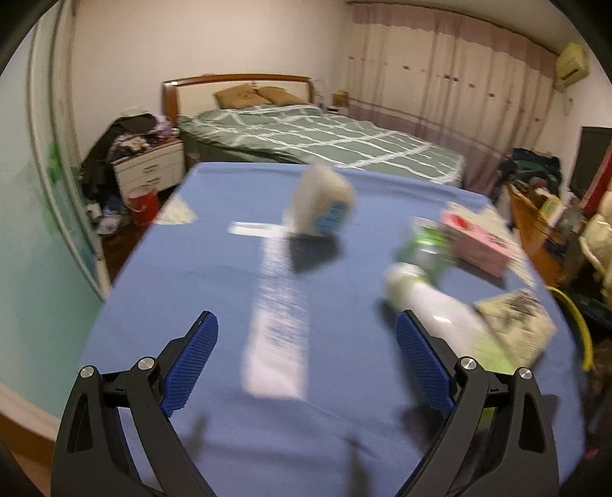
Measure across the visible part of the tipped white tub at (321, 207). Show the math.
Actual size ≈ 7.5 cm
Opposite edges: (308, 236), (334, 170)
Size in pixels = √((334 - 308)² + (236 - 170)²) = 71 px
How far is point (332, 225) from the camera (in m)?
0.244
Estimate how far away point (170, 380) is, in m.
0.061
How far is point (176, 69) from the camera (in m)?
1.387
